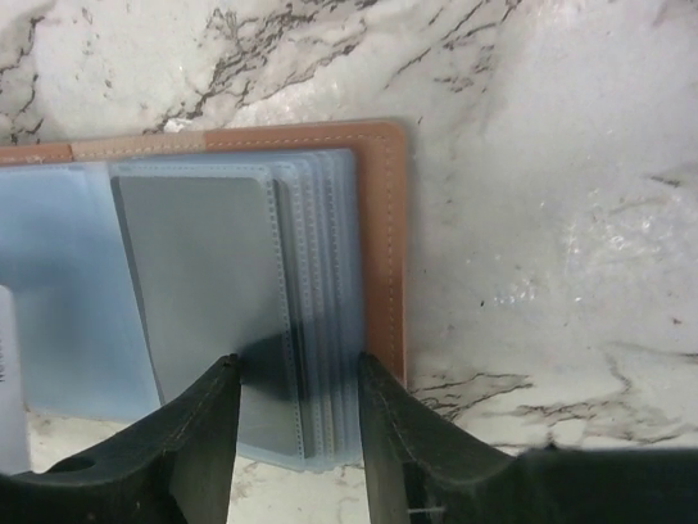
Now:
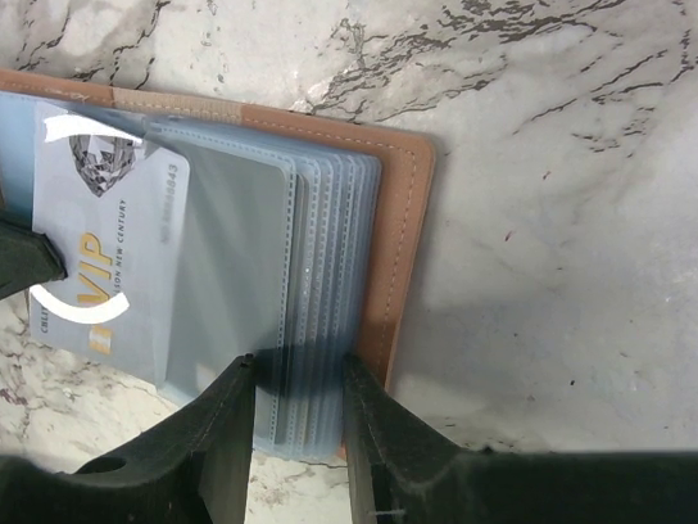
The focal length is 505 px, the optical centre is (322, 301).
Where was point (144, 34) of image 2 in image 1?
[23, 52]
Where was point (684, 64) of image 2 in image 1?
[508, 5]
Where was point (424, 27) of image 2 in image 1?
[288, 6]
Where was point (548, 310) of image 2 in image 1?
[448, 241]
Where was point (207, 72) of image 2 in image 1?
[93, 80]
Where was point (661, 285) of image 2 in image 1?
[534, 198]
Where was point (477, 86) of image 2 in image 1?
[346, 51]
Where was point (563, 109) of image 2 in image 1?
[422, 59]
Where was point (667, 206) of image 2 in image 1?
[523, 127]
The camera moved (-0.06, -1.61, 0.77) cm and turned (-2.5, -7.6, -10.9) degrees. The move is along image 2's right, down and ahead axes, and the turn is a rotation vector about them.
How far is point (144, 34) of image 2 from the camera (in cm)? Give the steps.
Match in image 1: (23, 52)
Lens distortion: small
Corrected for the turn = (23, 52) rotated by (2.5, 7.6, 10.9) degrees = (152, -4)
Parallax in y = -4 - 34 = -38 px
Pixels from centre = -4 - 301 = -305 px
Depth = (focal length × move down - pixels from centre × move ahead) / parallax = (505 × (-1.61) - (-305) × 0.77) / (-38) = (-813.05 - (-234.85)) / (-38) = -578.2 / (-38) = 15.2 cm
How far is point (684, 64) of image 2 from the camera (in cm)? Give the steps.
Match in image 1: (508, 5)
Lens distortion: small
Corrected for the turn = (508, 5) rotated by (2.5, 7.6, 10.9) degrees = (656, 4)
Parallax in y = 4 - 64 = -60 px
Pixels from centre = 4 - 301 = -297 px
Depth = (focal length × move down - pixels from centre × move ahead) / parallax = (505 × (-1.61) - (-297) × 0.77) / (-60) = (-813.05 - (-228.69)) / (-60) = -584.36 / (-60) = 9.7 cm
